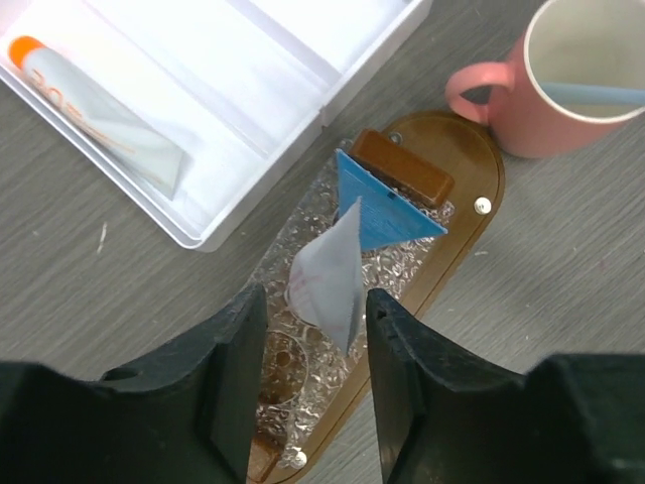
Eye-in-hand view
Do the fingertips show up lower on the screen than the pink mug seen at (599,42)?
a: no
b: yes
b
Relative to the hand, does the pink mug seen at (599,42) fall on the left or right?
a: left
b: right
b
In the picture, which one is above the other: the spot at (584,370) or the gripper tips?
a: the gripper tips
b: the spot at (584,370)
a
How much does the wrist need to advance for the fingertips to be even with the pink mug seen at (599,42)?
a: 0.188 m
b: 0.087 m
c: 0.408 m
a
